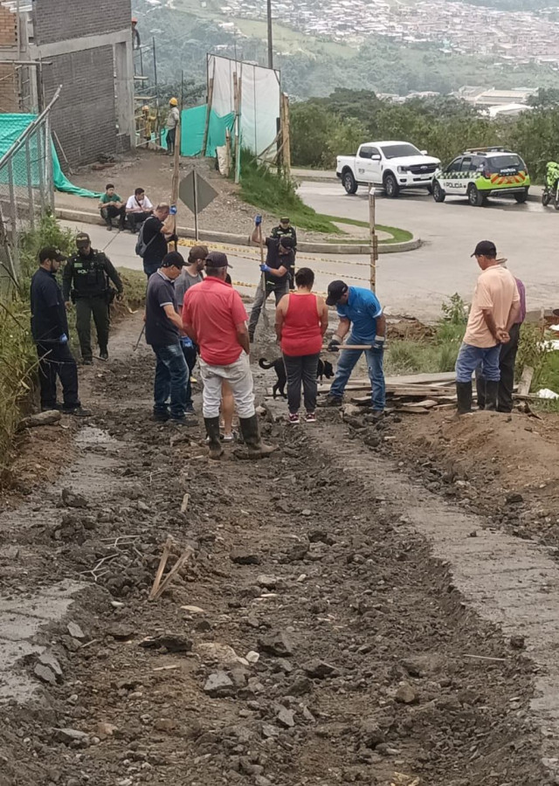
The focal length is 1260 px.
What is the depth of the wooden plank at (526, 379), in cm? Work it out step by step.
Endpoints: (528, 366), (521, 395)
Real span ≈ 35.6 cm
Span in the image = √((528 - 521)² + (395 - 366)²) = 30 px
Distance = focal length · real span / span in the image = 1260 · 35.6 / 30 = 1495.2 cm
